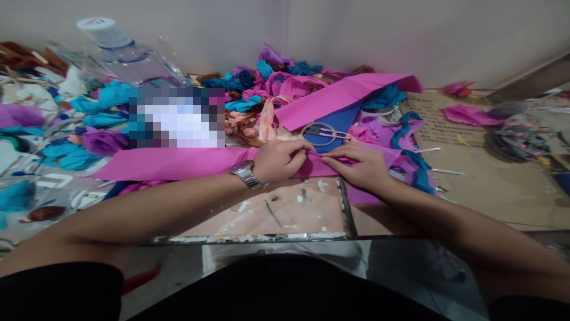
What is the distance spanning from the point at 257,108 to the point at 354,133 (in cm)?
26.6

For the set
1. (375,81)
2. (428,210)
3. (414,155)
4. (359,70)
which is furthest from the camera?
(359,70)

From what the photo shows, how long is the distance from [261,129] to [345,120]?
21.7 cm

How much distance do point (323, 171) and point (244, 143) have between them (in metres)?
0.203

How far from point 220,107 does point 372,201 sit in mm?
403

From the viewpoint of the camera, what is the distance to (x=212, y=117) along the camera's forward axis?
27.1 cm

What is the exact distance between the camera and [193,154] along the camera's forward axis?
0.817 feet

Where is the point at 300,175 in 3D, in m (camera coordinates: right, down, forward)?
(0.028, 0.041, 0.300)

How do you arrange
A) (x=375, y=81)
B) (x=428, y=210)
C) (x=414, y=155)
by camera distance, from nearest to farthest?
(x=428, y=210) → (x=414, y=155) → (x=375, y=81)

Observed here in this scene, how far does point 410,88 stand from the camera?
16.41 inches

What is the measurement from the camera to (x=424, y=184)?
0.272m

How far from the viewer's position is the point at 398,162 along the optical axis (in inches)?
12.06

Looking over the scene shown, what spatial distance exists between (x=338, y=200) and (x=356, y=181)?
2.77 inches

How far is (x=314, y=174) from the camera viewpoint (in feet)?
0.967

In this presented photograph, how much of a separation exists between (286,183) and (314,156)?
97 millimetres

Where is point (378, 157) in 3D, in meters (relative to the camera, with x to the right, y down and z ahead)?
(0.148, -0.008, 0.226)

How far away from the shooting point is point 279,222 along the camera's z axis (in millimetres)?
262

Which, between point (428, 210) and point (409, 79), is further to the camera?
point (409, 79)

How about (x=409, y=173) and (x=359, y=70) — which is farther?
(x=359, y=70)

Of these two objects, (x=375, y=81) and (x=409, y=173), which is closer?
(x=409, y=173)

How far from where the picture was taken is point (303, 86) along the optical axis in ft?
1.227

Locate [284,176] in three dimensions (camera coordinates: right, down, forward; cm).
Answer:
(-0.6, 3.3, 24.2)

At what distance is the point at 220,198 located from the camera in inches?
8.76
